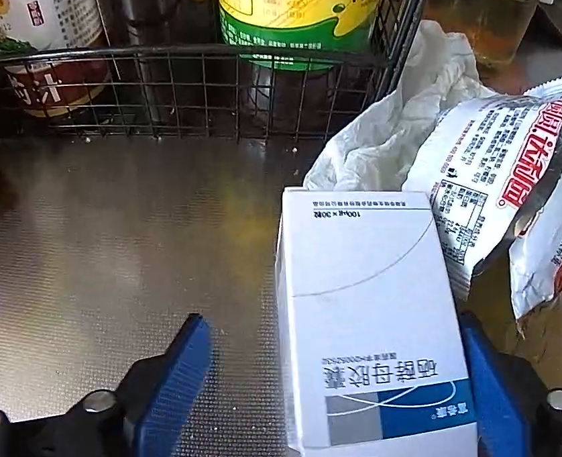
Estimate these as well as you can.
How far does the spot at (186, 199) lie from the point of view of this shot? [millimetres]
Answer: 168 mm
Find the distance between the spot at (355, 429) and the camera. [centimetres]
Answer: 8.6 cm
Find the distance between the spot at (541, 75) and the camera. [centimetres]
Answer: 24.2 cm
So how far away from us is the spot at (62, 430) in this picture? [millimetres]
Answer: 68 mm
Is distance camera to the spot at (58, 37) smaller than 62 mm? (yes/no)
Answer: no
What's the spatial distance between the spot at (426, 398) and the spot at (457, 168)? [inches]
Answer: 2.8 in
